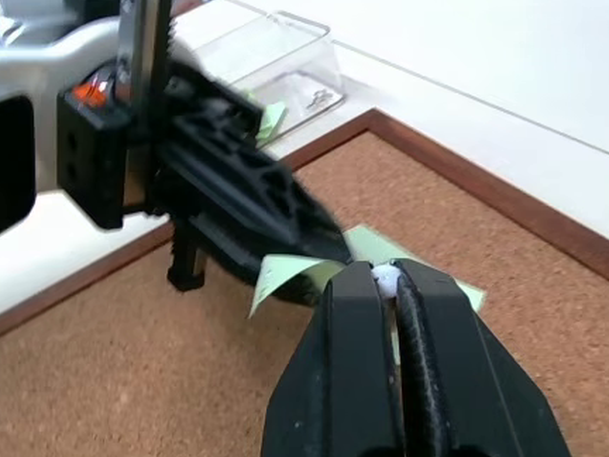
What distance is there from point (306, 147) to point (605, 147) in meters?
0.181

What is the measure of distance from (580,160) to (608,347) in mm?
134

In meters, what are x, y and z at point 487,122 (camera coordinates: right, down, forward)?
(0.118, -0.069, 0.353)

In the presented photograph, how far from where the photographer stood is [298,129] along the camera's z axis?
1.365 feet

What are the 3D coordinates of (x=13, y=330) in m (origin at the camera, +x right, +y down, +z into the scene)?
(-0.169, 0.059, 0.325)

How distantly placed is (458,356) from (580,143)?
28.6cm

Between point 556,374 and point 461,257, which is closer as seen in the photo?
point 556,374

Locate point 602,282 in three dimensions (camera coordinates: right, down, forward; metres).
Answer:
(0.123, 0.022, 0.223)

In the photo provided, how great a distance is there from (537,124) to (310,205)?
0.785 ft

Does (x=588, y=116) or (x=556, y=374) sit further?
(x=588, y=116)

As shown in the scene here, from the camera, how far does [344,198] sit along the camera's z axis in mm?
318

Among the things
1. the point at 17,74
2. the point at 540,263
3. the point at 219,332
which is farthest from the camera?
the point at 219,332

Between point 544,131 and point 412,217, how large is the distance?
0.362ft

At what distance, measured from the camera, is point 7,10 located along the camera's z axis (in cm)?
19.0

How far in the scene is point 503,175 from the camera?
308 millimetres

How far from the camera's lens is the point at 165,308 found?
0.294 metres

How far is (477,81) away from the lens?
1.296ft

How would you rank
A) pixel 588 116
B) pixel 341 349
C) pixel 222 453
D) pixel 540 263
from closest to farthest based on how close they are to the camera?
pixel 341 349, pixel 222 453, pixel 540 263, pixel 588 116

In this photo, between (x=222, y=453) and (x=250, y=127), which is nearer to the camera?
(x=250, y=127)

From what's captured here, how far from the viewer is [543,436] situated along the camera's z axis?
0.196ft

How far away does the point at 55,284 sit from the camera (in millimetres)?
344

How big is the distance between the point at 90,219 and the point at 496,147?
24.2 centimetres

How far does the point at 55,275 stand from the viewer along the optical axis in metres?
0.360
